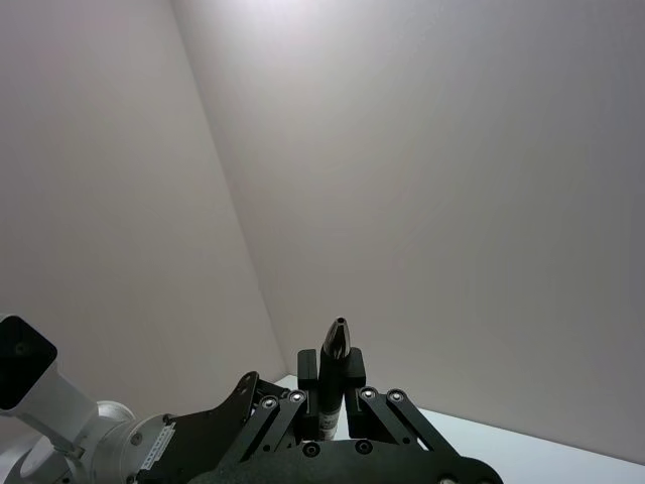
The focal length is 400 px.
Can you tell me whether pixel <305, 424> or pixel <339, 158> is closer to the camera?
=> Pixel <305, 424>
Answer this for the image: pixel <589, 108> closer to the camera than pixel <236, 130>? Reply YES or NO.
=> YES
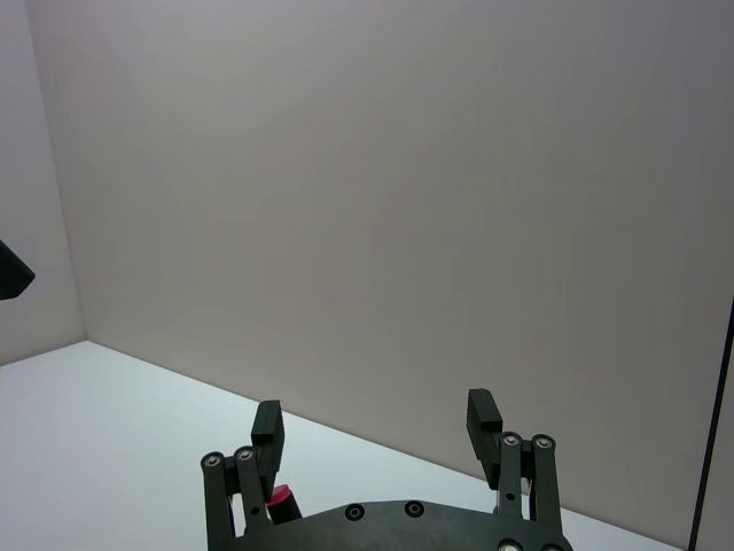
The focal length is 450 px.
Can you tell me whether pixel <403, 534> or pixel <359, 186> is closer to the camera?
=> Pixel <403, 534>
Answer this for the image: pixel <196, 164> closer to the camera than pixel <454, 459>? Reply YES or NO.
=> NO
